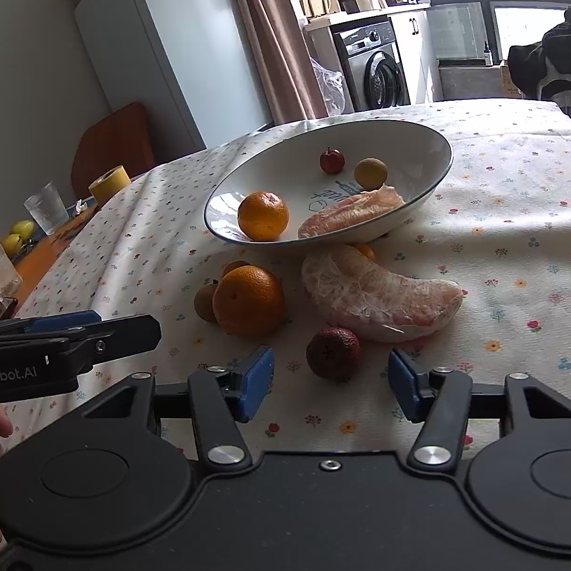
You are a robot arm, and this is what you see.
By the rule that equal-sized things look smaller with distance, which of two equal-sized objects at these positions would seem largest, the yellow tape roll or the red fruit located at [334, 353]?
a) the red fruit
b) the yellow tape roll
a) the red fruit
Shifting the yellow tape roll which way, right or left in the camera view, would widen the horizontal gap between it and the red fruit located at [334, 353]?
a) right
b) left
b) left
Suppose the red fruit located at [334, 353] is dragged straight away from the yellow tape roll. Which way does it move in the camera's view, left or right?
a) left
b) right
b) right
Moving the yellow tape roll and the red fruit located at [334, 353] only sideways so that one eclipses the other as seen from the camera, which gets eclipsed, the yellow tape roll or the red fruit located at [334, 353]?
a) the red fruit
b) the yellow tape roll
b) the yellow tape roll
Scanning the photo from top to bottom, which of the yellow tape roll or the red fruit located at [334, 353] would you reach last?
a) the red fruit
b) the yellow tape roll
a) the red fruit
